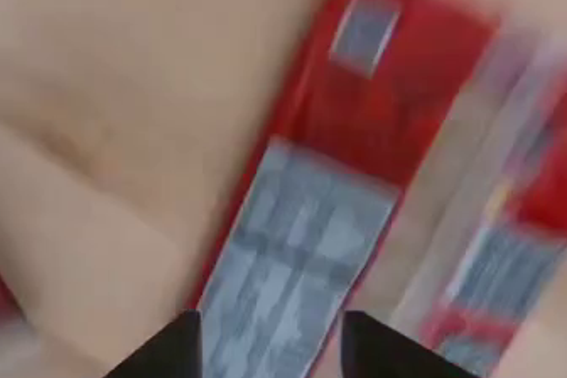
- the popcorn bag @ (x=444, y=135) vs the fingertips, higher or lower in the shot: higher
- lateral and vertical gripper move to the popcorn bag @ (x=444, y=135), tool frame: right 2.1 in / up 1.1 in
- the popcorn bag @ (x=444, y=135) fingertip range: 3.4 in
